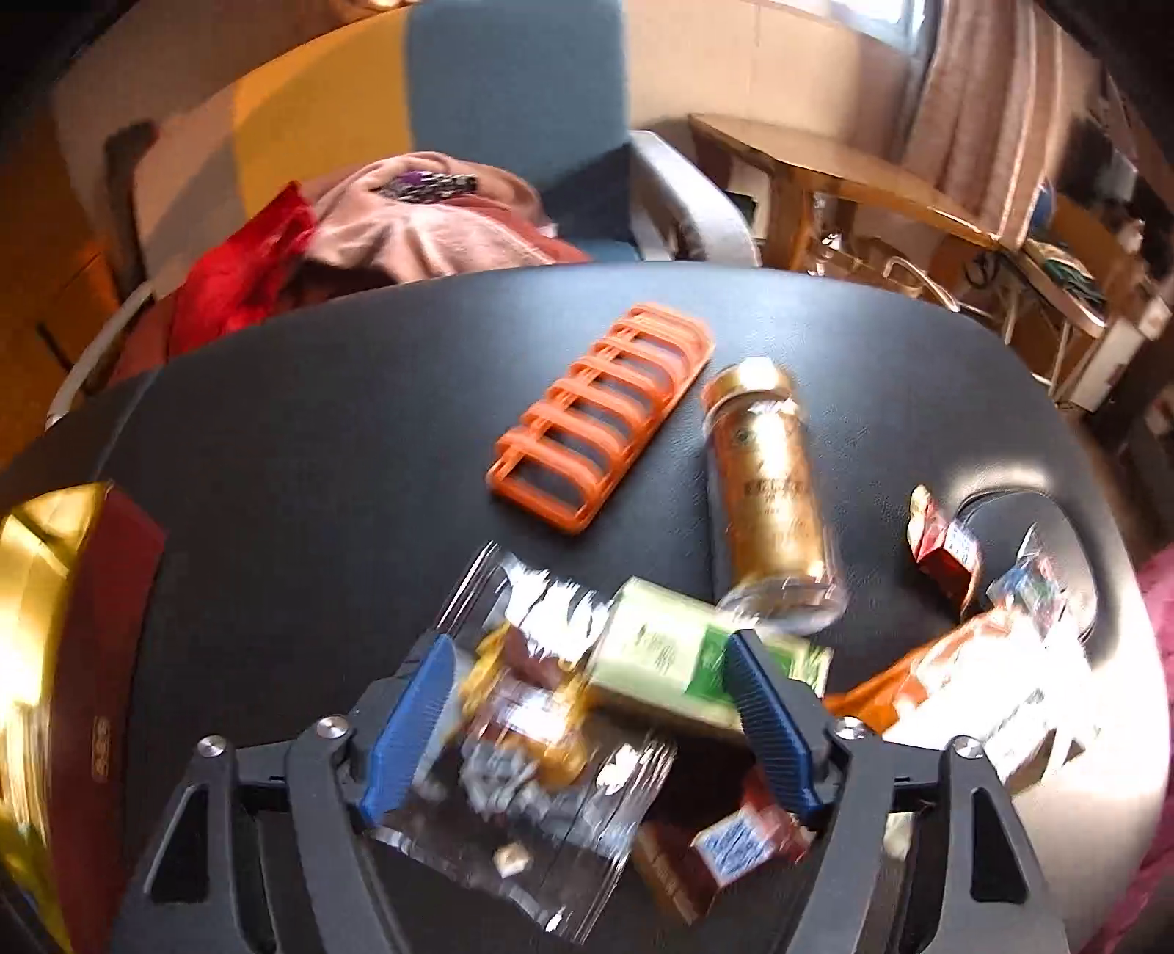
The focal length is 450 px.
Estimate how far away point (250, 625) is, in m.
0.162
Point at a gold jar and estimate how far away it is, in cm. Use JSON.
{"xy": [776, 568], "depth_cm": 13.8}
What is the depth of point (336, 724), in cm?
7.1
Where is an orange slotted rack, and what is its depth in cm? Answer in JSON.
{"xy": [637, 372], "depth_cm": 20.0}
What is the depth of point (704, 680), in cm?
12.1
